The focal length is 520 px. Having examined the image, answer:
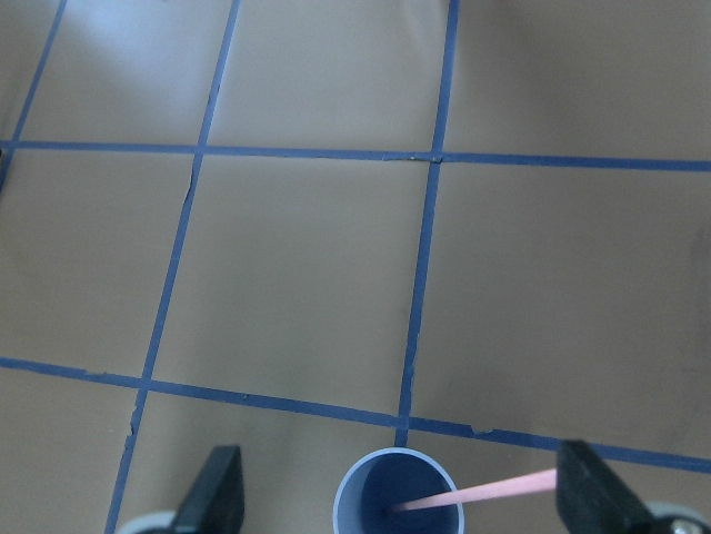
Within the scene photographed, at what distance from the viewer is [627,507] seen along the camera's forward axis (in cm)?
11.0

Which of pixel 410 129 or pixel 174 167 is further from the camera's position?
pixel 174 167

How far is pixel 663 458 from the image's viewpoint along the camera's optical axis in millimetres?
376

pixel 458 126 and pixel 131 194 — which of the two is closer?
pixel 458 126

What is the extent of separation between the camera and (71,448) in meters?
0.47

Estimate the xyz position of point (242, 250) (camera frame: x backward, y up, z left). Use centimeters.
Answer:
(-49.1, 1.6, 10.9)

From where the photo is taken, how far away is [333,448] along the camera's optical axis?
0.42 metres

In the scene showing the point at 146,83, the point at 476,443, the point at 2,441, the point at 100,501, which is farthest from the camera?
the point at 146,83

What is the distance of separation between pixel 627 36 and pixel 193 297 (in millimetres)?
468

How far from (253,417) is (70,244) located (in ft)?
0.89

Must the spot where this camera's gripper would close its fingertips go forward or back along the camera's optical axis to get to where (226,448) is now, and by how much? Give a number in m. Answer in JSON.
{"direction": "back", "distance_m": 0.019}

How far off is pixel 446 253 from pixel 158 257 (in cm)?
27.9

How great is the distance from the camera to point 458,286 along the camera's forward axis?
441 mm

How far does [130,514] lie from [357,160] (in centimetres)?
37.3

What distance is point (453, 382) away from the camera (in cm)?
42.0

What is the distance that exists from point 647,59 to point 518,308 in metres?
0.26

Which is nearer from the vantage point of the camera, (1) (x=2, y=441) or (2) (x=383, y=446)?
(2) (x=383, y=446)

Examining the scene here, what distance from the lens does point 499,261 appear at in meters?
0.44

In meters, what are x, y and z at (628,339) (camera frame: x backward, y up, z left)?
(-0.402, -0.057, -0.211)

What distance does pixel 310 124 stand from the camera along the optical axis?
514 mm

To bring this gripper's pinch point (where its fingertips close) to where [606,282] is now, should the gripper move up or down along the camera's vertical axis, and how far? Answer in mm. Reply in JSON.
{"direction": "up", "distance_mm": 46}

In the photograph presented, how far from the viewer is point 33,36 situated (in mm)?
629

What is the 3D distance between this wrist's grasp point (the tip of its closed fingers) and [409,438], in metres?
0.27

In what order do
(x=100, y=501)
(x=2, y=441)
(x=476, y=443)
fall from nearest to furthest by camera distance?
(x=476, y=443) → (x=100, y=501) → (x=2, y=441)

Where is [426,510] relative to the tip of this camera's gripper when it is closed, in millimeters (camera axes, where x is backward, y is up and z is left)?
(-233, -127, -40)

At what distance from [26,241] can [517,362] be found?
0.51m

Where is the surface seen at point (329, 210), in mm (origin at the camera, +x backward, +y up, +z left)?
(-484, 53, 27)
